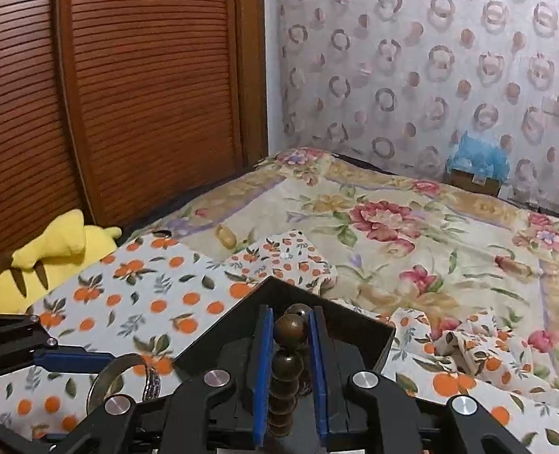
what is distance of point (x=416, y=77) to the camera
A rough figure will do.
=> Roughly 166 centimetres from the viewpoint.
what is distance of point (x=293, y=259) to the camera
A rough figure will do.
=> Roughly 84 centimetres from the viewpoint.
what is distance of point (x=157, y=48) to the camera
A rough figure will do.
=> Roughly 89 centimetres from the viewpoint.
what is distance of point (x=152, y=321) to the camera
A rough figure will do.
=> Roughly 33 centimetres from the viewpoint.
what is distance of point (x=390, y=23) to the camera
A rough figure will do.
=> Roughly 158 centimetres from the viewpoint.
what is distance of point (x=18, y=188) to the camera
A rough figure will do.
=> Roughly 67 centimetres from the viewpoint.
